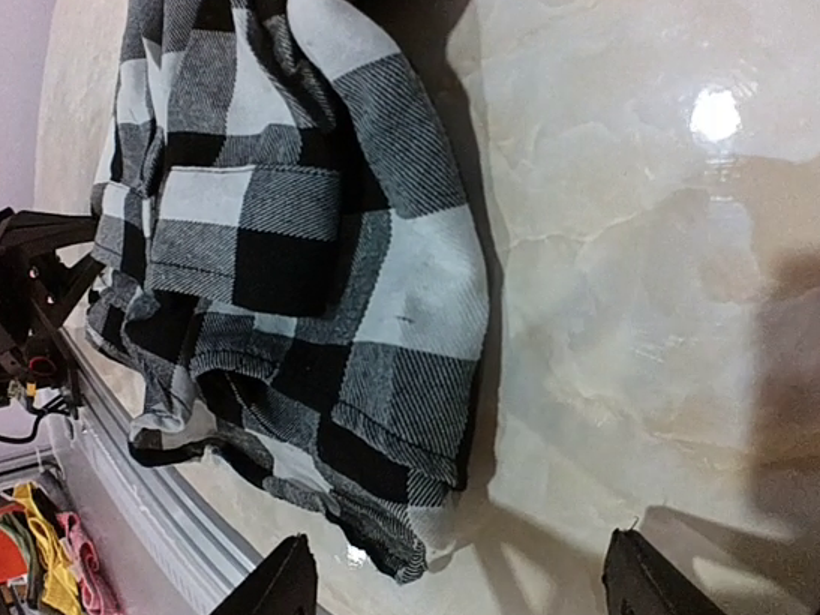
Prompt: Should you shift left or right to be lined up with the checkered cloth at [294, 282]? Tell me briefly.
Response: Relative to the gripper, the checkered cloth at [294, 282] is on the left.

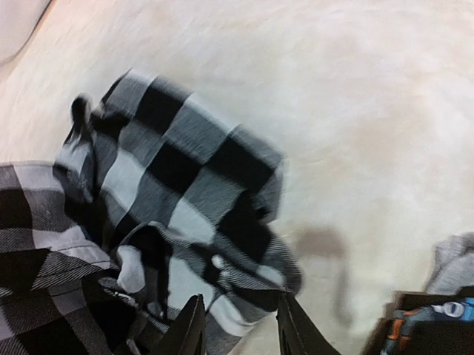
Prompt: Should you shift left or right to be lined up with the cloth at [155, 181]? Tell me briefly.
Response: Relative to the gripper, the cloth at [155, 181] is on the left.

